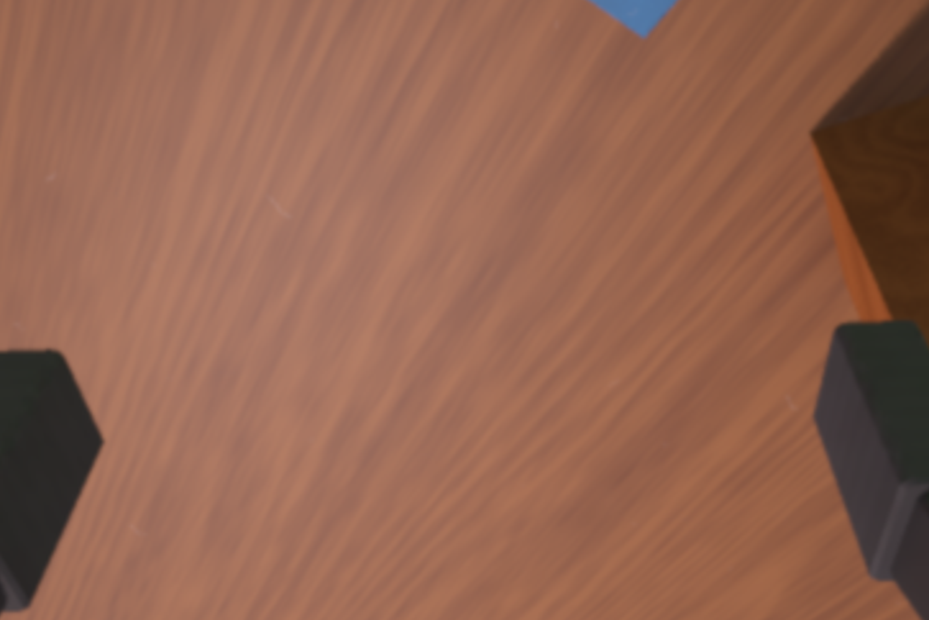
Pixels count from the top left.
For alignment with the surface at (339, 595), would you move the gripper left or right?
=> Left
I need to line up with the surface at (21, 265). How far sideways?
=> Left by 156mm
Project the fingertip-to-surface at (21, 265) vector onto the approach axis: how long is it?
=> 155mm
